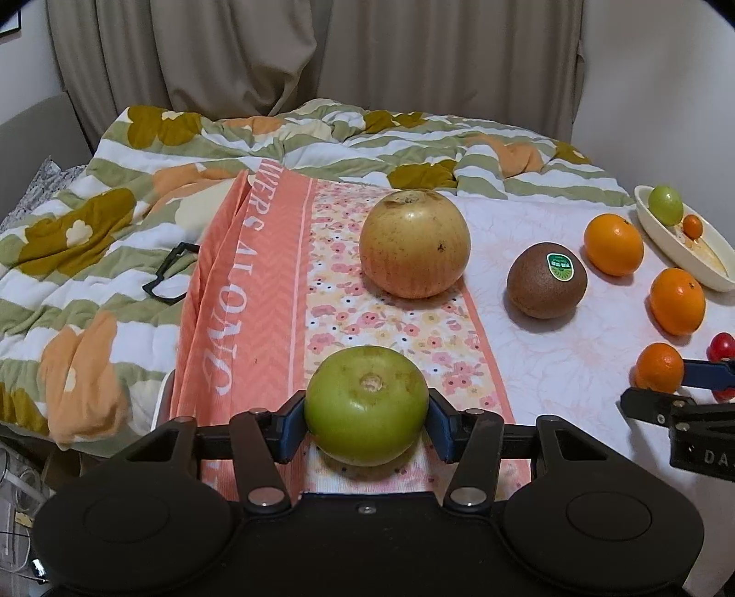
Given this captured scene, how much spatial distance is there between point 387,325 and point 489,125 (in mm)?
1248

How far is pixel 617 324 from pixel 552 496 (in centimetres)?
22.3

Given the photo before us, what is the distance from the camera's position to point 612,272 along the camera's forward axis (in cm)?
24.2

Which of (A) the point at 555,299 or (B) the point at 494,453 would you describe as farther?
(A) the point at 555,299

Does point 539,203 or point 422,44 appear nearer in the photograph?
point 539,203

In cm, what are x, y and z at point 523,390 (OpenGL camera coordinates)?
(8.9, -4.0, -18.0)

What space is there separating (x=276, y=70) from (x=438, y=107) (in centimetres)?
69.1

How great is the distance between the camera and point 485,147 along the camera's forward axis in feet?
2.574

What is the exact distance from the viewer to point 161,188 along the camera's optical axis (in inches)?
25.78

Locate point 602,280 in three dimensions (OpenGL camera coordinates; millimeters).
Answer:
(204, 34, -248)

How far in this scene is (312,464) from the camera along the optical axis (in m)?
0.152

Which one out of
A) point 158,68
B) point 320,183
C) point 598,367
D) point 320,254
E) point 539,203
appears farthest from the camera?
point 158,68

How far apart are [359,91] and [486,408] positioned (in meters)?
1.401

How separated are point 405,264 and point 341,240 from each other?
89 mm

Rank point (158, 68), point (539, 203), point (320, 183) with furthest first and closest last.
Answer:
point (158, 68) > point (320, 183) > point (539, 203)

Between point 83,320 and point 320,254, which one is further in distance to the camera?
point 83,320

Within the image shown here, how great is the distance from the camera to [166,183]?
66.0cm

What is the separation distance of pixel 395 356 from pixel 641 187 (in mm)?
456

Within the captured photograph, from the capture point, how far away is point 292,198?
1.061 feet

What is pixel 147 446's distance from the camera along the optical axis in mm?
78

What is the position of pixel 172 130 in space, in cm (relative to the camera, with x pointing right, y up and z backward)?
(-53.8, 52.3, -72.5)

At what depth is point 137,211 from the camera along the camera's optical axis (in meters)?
0.638

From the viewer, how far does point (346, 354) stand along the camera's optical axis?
5.44 inches
